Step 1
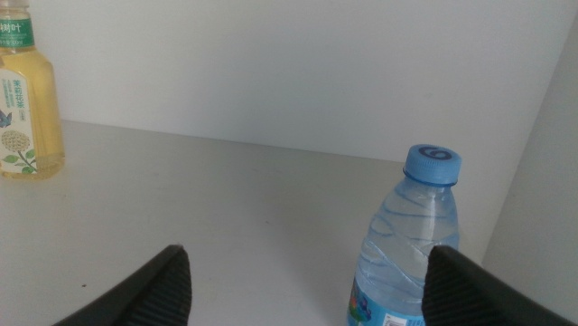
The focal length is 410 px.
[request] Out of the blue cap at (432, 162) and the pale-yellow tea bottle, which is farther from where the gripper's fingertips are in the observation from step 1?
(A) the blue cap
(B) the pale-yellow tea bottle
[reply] (B)
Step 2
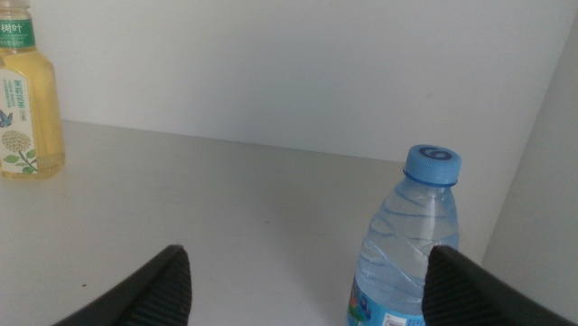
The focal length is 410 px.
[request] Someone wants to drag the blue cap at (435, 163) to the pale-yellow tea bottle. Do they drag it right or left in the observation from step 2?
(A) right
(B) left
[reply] (B)
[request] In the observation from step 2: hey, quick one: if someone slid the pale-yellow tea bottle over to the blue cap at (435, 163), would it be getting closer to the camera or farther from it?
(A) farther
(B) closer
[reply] (B)
